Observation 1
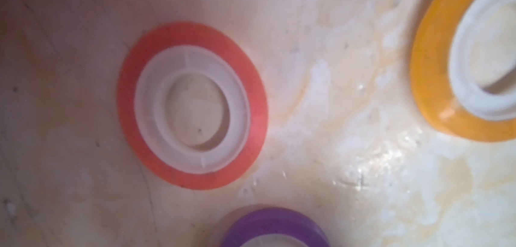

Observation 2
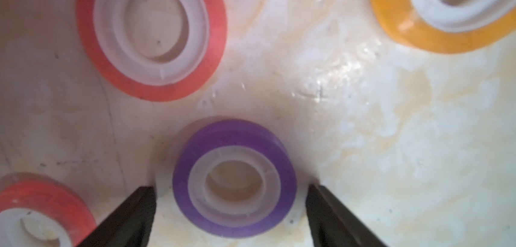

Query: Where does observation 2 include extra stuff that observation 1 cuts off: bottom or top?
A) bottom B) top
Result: A
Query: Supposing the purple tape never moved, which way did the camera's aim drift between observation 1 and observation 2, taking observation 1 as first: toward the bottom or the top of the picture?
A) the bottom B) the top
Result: A
